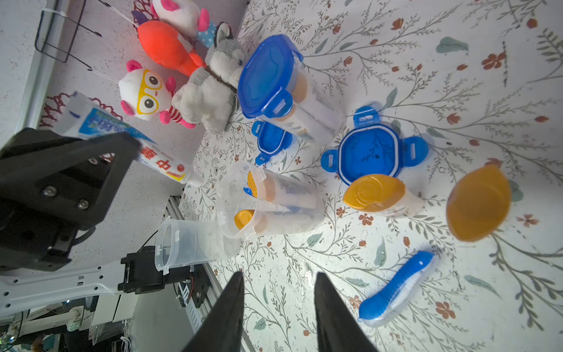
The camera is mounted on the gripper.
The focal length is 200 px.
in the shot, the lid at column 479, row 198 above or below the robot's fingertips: Above.
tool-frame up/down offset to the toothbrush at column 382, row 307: Down: 129 millimeters.
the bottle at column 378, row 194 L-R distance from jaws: Right: 70 millimeters.
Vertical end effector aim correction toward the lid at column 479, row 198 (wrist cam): Up.
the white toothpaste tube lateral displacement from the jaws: Left: 130 millimeters.
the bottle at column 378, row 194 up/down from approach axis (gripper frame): Up: 12 millimeters.
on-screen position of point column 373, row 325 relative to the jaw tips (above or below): Below.
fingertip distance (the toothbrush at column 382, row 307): 183 millimeters.
